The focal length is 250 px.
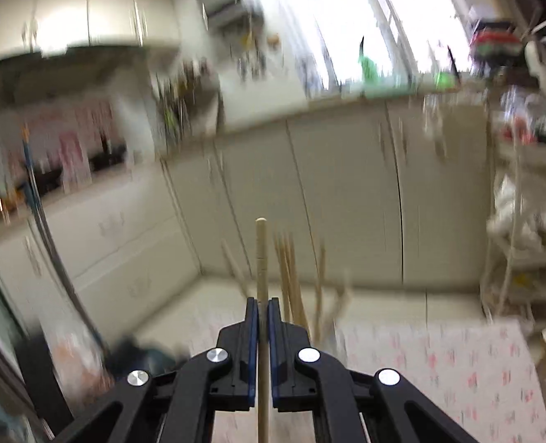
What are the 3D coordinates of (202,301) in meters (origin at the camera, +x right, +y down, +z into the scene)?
(-0.381, 0.426, 1.282)

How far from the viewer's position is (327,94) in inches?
51.48

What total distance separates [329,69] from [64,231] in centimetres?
162.6

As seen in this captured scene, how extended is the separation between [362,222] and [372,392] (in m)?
0.918

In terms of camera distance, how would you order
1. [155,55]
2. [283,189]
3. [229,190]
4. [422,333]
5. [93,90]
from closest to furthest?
[422,333], [283,189], [229,190], [93,90], [155,55]

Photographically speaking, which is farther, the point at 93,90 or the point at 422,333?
the point at 93,90

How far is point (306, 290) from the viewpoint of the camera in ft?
3.822

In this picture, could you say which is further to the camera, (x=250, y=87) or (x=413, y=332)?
(x=250, y=87)

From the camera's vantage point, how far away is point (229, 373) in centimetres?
7.2

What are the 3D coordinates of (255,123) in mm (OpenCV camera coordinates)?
(-66, -397, 969)

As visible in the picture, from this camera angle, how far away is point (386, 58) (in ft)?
3.804

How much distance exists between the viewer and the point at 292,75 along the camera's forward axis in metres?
1.336

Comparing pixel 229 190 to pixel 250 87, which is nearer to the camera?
pixel 229 190

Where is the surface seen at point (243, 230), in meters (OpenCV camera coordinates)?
(-0.140, 0.044, 1.223)

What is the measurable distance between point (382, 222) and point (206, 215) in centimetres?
85.8

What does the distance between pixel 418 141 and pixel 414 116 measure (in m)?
0.086

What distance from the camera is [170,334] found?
1.056m

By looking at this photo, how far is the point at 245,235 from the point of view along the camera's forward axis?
122.8 cm

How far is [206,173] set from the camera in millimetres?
1188

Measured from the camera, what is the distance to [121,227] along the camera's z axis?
106.8 cm

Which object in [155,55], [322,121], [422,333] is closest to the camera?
[422,333]

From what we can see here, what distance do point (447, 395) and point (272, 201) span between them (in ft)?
3.163

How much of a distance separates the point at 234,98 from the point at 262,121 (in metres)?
0.764
